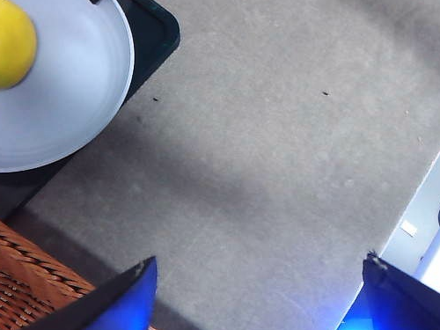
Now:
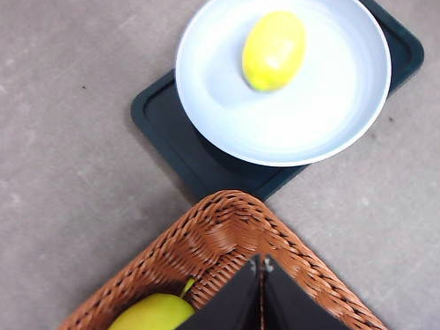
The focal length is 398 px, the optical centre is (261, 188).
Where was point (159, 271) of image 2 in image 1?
out of view
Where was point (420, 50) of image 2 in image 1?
[175, 25]
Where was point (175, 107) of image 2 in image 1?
out of view
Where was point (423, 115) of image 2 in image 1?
[187, 91]
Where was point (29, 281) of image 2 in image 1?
out of view
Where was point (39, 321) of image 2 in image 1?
out of view
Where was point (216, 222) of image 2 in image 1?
out of view
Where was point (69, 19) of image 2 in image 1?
out of view
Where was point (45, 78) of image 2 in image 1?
out of view
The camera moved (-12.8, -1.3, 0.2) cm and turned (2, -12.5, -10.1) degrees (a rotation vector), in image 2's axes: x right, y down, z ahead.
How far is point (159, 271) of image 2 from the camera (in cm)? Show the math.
Match in image 1: out of view, so can't triangulate
Estimated depth: about 31.7 cm
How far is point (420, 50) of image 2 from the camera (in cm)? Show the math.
Match in image 1: (175, 25)
Lens distortion: small
With the camera's turn undone = (175, 25) rotated by (-2, 12.5, 10.1) degrees = (291, 39)
Disparity in x = 291 - 420 = -129 px
Pixels from centre = 291 - 261 = 30 px
Depth = (focal length * move right - pixels from centre * move ahead) / disparity = (398 * (-12.8) - 30 * 0.2) / (-129) = (-5094.4 - 6) / (-129) = -5100.4 / (-129) = 39.5 cm
